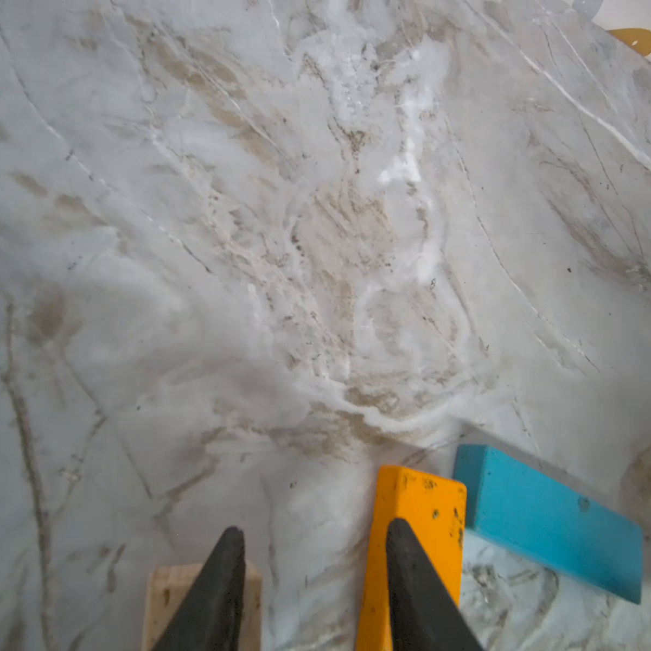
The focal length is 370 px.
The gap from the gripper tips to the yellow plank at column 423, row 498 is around 2 inches.
